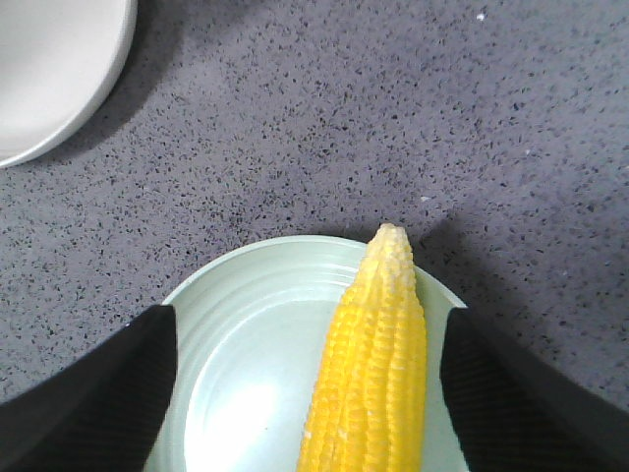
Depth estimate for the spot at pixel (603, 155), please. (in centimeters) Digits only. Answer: 23.1
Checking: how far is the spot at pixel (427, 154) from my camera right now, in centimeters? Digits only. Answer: 24.9
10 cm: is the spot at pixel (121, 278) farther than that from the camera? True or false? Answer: True.
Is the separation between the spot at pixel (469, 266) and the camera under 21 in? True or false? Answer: True.
